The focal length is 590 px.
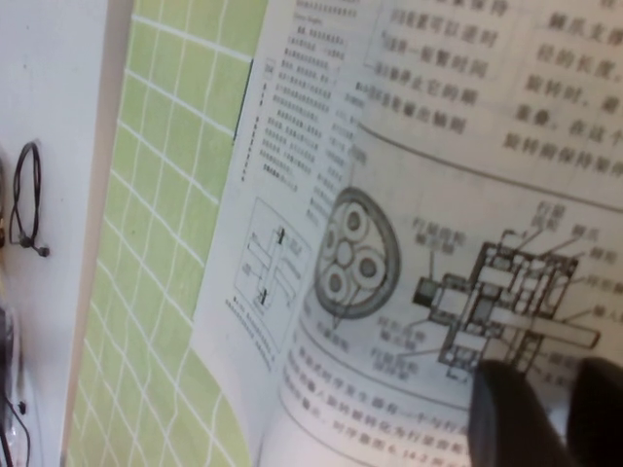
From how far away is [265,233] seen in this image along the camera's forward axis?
11.29 inches

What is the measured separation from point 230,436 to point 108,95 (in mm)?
316

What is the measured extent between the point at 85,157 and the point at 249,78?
30.4 cm

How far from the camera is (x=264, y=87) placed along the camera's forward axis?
0.29 m

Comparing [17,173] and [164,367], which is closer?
[164,367]

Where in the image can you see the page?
(466, 196)

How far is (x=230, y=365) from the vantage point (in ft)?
1.03

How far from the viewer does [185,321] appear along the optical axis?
368 millimetres

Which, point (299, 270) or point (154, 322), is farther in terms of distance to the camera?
point (154, 322)

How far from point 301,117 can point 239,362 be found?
0.424 feet

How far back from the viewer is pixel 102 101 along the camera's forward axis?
51.0 cm

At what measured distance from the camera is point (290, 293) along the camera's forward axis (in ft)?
0.87

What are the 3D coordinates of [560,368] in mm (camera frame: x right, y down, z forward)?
(53, 26, 126)

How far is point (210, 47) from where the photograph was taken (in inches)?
13.43

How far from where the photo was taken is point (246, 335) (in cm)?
29.9

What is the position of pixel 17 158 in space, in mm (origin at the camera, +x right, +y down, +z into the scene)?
(-398, -120, 810)

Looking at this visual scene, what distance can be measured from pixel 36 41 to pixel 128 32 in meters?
0.34

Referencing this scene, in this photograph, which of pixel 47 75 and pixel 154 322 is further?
pixel 47 75
